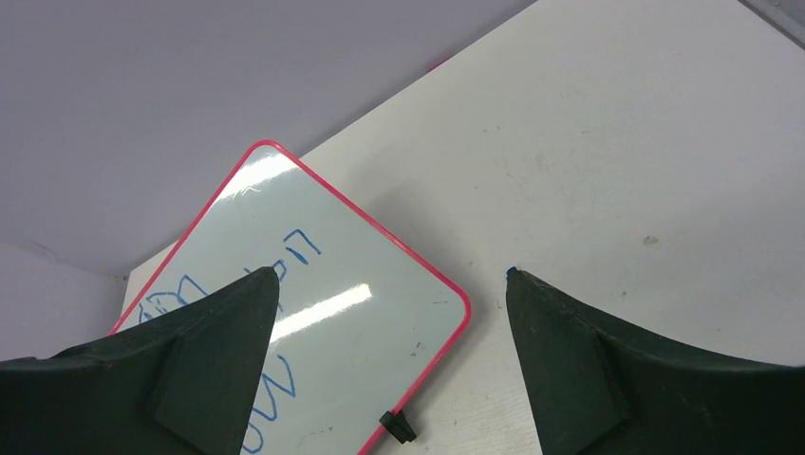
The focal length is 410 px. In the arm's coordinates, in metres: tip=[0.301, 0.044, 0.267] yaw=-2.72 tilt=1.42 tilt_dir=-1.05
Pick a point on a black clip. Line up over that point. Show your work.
Black clip: pixel (395, 422)
Going straight down, the gripper lands at: (572, 381)
Gap right in the picture: about -0.158 m
Gap up in the picture: about -0.025 m
Picture right, in the arm's axes = (cos(yaw), sin(yaw)) = (cos(-2.72), sin(-2.72)) = (-0.912, -0.409)
Picture up, in the arm's axes = (-sin(yaw), cos(yaw)) = (0.409, -0.912)
Move = gap right * picture right + gap up * picture up = -0.158 * (-0.912, -0.409) + (-0.025) * (0.409, -0.912) = (0.134, 0.087) m
Target = tip + move = (0.301, 0.044) + (0.134, 0.087) = (0.435, 0.131) m
Distance to move = sqrt(0.134^2 + 0.087^2) = 0.160 m
Already lined up (within 0.02 m)? 0.160 >= 0.02, so no
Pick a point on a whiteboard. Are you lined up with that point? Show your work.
Whiteboard: pixel (373, 315)
Going straight down, the gripper lands at: (572, 381)
Gap right in the picture: about -0.160 m
Gap up in the picture: about 0.068 m
Picture right, in the arm's axes = (cos(yaw), sin(yaw)) = (cos(-2.72), sin(-2.72)) = (-0.912, -0.409)
Picture up, in the arm's axes = (-sin(yaw), cos(yaw)) = (0.409, -0.912)
Move = gap right * picture right + gap up * picture up = -0.160 * (-0.912, -0.409) + 0.068 * (0.409, -0.912) = (0.174, 0.003) m
Target = tip + move = (0.301, 0.044) + (0.174, 0.003) = (0.475, 0.047) m
Distance to move = sqrt(0.174^2 + 0.003^2) = 0.174 m
Lined up (within 0.02 m)? 0.174 >= 0.02, so no
